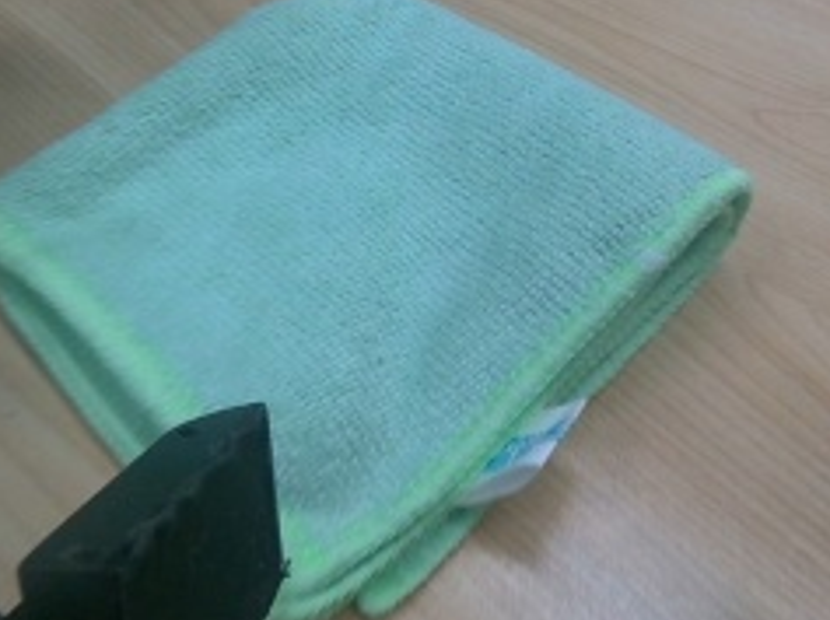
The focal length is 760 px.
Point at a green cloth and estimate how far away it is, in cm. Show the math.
Location: (369, 232)
Edge pixels: (120, 458), (558, 70)
Span in pixels = √((558 - 120)² + (458 - 70)²) = 585 px
Physical span ≈ 11.9 cm
Distance from the camera = focal length × physical span / span in pixels = 760 × 11.9 / 585 = 15.5 cm
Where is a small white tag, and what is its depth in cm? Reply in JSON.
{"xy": [520, 460], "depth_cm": 12.9}
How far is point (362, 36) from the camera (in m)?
0.177
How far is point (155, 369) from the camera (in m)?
0.143
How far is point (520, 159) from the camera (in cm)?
15.5
